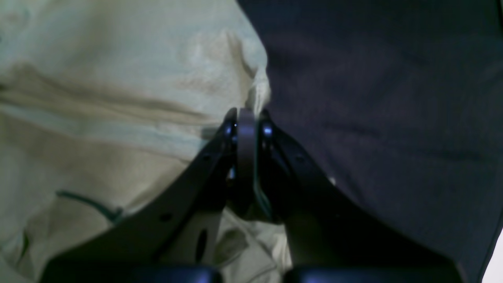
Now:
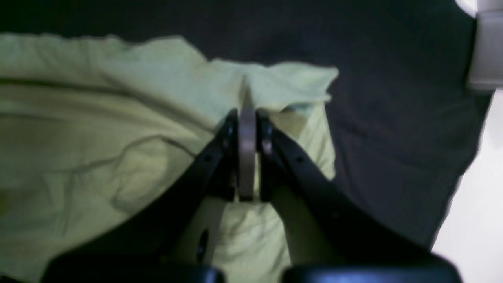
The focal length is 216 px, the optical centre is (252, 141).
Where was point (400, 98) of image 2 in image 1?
[428, 71]
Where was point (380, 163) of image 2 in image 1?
[411, 174]
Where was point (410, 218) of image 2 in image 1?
[470, 241]
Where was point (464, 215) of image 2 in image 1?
out of view
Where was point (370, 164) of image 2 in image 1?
[396, 178]
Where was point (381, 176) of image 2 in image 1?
[416, 192]
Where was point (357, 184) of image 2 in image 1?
[380, 209]
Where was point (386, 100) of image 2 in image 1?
[406, 78]
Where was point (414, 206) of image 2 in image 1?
[475, 223]
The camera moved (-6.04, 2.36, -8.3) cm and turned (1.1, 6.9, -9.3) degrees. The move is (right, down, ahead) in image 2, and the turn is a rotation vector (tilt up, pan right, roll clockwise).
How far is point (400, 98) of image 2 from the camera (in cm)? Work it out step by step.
In image 1: (428, 71)
Lens distortion: small
Without the rotation = (428, 71) rotated by (-1.1, -6.9, 9.3) degrees = (395, 106)
Disparity in y = 106 - 98 = 8 px, too small to triangulate
Estimated depth ≈ 27.8 cm
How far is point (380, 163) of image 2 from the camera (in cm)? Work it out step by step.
In image 1: (411, 174)
Lens distortion: small
Without the rotation = (411, 174) rotated by (-1.1, -6.9, 9.3) degrees = (368, 197)
Disparity in y = 197 - 163 = 34 px
Pixels from centre = 197 - 141 = 56 px
Depth = (focal length · move down - pixels from centre · move ahead) / disparity = (216 · 2.36 - 56 · (-8.3)) / 34 = (509.76 - (-464.8)) / 34 = 974.56 / 34 = 28.7 cm
